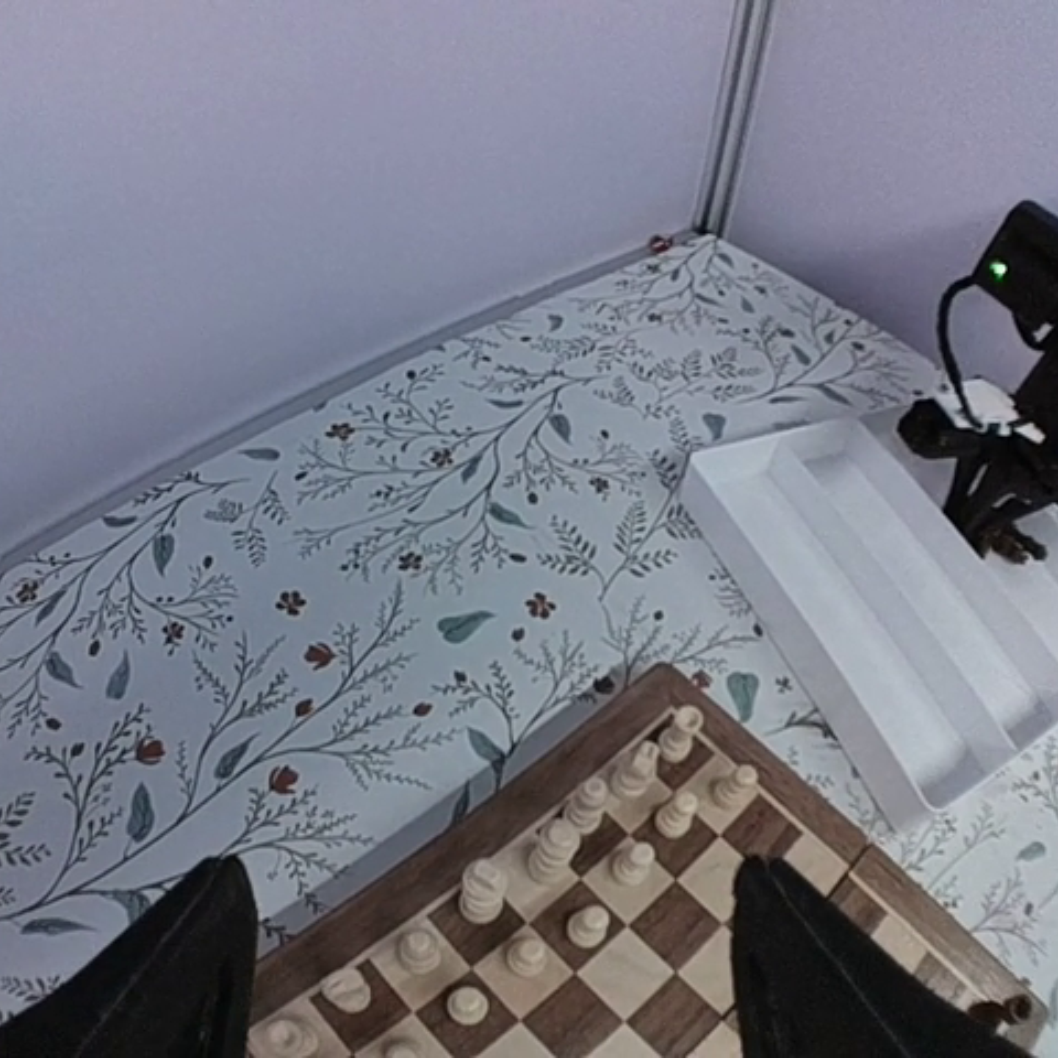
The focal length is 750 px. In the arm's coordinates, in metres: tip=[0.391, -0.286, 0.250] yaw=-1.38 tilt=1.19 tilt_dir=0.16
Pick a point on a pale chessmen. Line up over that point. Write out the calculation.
Pale chessmen: at (675, 739)
Where the gripper would land: (458, 1020)
Error right in the picture ≈ 0.097 m
Error up in the picture ≈ 0.125 m
Picture right, in the arm's axes = (cos(yaw), sin(yaw)) = (cos(-1.38), sin(-1.38)) = (0.190, -0.982)
Picture up, in the arm's axes = (-sin(yaw), cos(yaw)) = (0.982, 0.190)
Move = error right × picture right + error up × picture up = 0.097 × (0.190, -0.982) + 0.125 × (0.982, 0.190) = (0.141, -0.072) m
Goal = tip + move = (0.391, -0.286) + (0.141, -0.072) = (0.532, -0.358) m
Distance to move = √(0.141² + (-0.072)²) = 0.158 m
Lined up already (within 0.02 m)? 0.158 ≥ 0.02, so no
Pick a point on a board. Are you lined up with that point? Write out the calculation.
Board: at (651, 992)
Where the gripper would land: (458, 1020)
Error right in the picture ≈ 0.079 m
Error up in the picture ≈ 0.010 m
Picture right, in the arm's axes = (cos(yaw), sin(yaw)) = (cos(-1.38), sin(-1.38)) = (0.190, -0.982)
Picture up, in the arm's axes = (-sin(yaw), cos(yaw)) = (0.982, 0.190)
Move = error right × picture right + error up × picture up = 0.079 × (0.190, -0.982) + 0.010 × (0.982, 0.190) = (0.025, -0.076) m
Goal = tip + move = (0.391, -0.286) + (0.025, -0.076) = (0.416, -0.362) m
Distance to move = √(0.025² + (-0.076)²) = 0.080 m
Lined up (within 0.02 m)? 0.080 ≥ 0.02, so no
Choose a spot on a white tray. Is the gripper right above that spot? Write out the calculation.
White tray: at (940, 666)
Where the gripper would land: (458, 1020)
Error right in the picture ≈ 0.276 m
Error up in the picture ≈ 0.170 m
Picture right, in the arm's axes = (cos(yaw), sin(yaw)) = (cos(-1.38), sin(-1.38)) = (0.190, -0.982)
Picture up, in the arm's axes = (-sin(yaw), cos(yaw)) = (0.982, 0.190)
Move = error right × picture right + error up × picture up = 0.276 × (0.190, -0.982) + 0.170 × (0.982, 0.190) = (0.219, -0.239) m
Goal = tip + move = (0.391, -0.286) + (0.219, -0.239) = (0.610, -0.525) m
Distance to move = √(0.219² + (-0.239)²) = 0.324 m
Lined up (within 0.02 m)? 0.324 ≥ 0.02, so no
